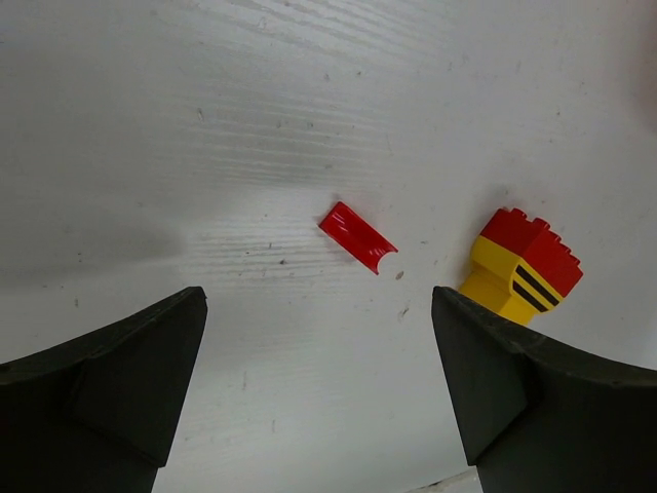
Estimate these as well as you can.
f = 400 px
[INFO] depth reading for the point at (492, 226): 23.3 cm.
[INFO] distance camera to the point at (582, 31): 20.5 cm.
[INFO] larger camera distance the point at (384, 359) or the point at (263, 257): The point at (384, 359).
